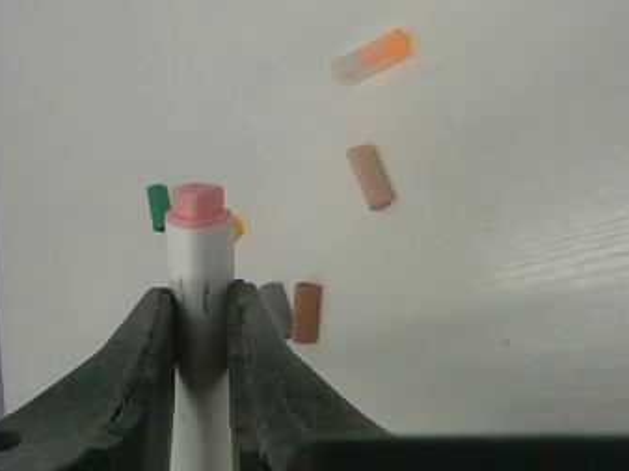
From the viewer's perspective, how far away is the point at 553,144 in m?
0.288

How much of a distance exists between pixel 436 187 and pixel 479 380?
8.3cm

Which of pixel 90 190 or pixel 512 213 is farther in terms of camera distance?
pixel 90 190

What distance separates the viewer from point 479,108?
1.020 ft

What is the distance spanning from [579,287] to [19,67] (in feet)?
1.840

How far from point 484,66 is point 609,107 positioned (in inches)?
2.20

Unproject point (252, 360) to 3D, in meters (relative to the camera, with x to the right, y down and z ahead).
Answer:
(-0.009, 0.017, 0.102)

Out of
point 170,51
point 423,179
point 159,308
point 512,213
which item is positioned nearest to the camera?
point 159,308

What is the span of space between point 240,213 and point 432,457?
39.3 centimetres

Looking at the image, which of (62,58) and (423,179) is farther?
(62,58)

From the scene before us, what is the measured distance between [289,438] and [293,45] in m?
0.339

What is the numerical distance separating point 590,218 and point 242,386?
21.6cm

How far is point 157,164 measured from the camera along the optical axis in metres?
0.488

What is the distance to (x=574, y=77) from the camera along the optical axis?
0.926ft

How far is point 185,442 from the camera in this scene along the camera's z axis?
147 millimetres

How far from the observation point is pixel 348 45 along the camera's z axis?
36.3 cm

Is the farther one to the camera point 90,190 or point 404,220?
point 90,190

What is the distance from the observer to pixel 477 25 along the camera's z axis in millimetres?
311

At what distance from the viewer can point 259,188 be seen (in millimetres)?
412

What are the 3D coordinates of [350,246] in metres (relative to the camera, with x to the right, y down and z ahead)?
(0.017, 0.005, 0.363)

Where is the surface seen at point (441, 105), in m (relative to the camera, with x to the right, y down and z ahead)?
(0.054, -0.057, 0.325)

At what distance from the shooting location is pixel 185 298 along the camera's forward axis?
5.44 inches

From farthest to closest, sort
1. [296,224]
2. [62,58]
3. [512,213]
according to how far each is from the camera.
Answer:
1. [62,58]
2. [296,224]
3. [512,213]
